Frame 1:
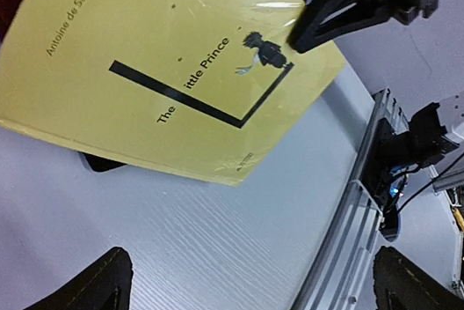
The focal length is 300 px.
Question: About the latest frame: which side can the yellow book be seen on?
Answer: left

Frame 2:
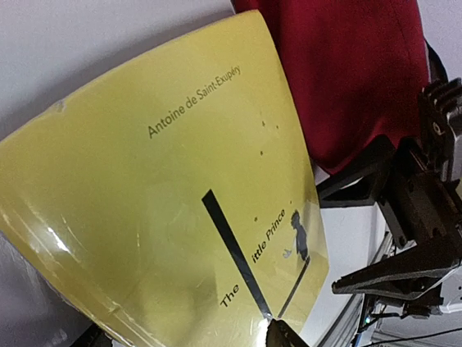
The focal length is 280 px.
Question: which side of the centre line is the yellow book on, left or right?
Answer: left

